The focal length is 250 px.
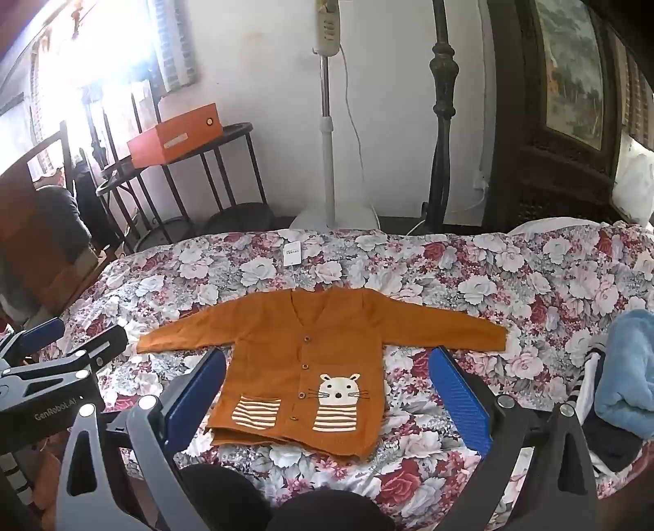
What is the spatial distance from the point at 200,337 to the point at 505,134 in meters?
1.06

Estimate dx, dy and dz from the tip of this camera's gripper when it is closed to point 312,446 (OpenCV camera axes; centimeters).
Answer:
(-2.5, 19.4, 16.0)

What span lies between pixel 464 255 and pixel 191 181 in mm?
1184

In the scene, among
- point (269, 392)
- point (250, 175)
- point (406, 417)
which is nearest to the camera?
point (406, 417)

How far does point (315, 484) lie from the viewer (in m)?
0.25

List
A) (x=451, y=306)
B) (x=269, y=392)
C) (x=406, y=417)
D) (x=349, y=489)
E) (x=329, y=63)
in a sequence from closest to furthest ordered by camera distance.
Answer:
(x=349, y=489)
(x=406, y=417)
(x=269, y=392)
(x=451, y=306)
(x=329, y=63)

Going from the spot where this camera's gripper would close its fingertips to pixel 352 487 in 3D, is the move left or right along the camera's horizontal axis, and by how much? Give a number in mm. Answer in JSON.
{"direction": "right", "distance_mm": 29}

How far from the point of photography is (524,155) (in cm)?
52.9

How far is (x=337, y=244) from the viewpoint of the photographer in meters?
0.68

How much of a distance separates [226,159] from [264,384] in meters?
0.95

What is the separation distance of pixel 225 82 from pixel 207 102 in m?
0.12

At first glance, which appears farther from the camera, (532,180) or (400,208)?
(400,208)

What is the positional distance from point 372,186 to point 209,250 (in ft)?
2.23

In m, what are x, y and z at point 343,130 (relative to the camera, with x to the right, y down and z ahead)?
(0.053, -0.565, 0.842)

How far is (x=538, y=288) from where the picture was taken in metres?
0.48

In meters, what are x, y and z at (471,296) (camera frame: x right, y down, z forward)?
(0.326, 0.042, 0.514)

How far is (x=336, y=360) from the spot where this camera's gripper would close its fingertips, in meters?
0.36

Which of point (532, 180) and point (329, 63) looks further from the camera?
point (329, 63)

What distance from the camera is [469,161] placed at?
83.4cm

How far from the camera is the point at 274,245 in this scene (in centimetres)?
69.1

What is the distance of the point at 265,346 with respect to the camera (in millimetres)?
500

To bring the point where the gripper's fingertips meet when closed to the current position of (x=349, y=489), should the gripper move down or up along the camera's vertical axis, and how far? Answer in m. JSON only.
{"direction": "down", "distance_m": 0.246}

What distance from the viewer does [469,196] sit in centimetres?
93.7

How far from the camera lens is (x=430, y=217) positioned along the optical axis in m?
0.82

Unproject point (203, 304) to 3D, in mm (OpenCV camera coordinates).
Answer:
(-318, 67, 574)

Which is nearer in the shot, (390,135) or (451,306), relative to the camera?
(451,306)

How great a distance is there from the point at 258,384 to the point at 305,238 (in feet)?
1.38
